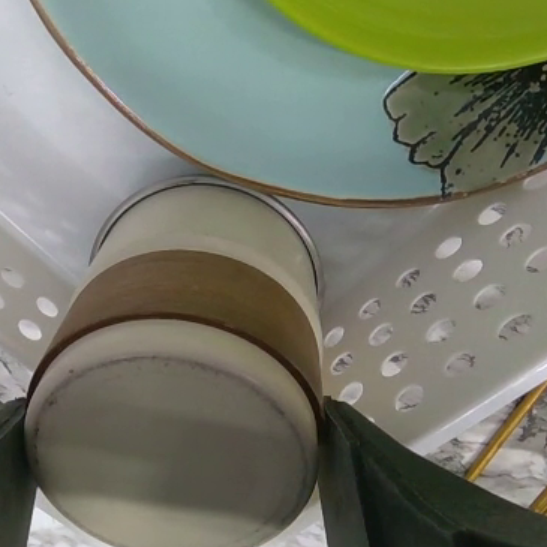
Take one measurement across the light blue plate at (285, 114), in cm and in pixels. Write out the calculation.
True size ~ 13.6 cm
Edges: (34, 4), (519, 176)
Size in pixels = sqrt((519 - 34)**2 + (176 - 4)**2) = 515 px
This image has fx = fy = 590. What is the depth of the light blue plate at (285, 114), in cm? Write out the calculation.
Distance from the camera = focal length * true size / size in pixels = 590 * 13.6 / 515 = 15.6 cm
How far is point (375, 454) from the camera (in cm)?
10.3
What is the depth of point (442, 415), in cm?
13.4
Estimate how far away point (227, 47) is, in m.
0.158
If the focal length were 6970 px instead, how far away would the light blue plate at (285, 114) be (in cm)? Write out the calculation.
Distance from the camera = focal length * true size / size in pixels = 6970 * 13.6 / 515 = 184.1 cm
